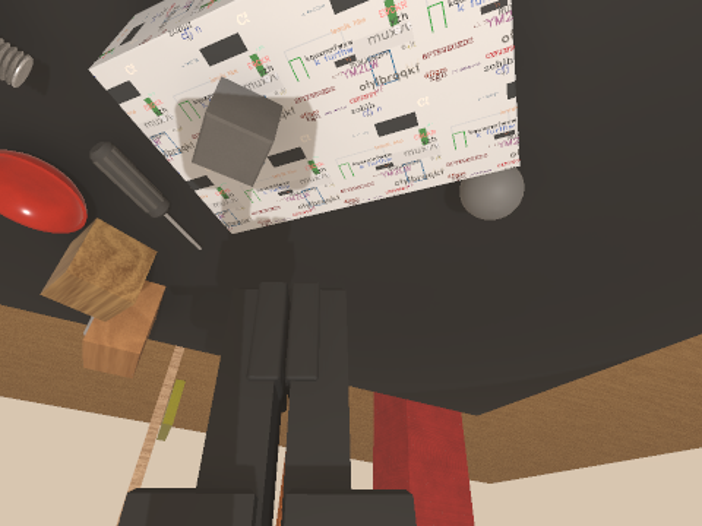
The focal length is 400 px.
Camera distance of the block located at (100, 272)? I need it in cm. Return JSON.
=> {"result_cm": 33}
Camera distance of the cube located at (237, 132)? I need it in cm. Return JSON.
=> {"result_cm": 16}
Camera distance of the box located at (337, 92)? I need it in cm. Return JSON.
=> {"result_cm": 18}
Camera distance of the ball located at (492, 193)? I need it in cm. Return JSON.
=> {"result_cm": 26}
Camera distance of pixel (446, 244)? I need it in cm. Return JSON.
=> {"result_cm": 35}
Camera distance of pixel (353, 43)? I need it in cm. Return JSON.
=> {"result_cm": 16}
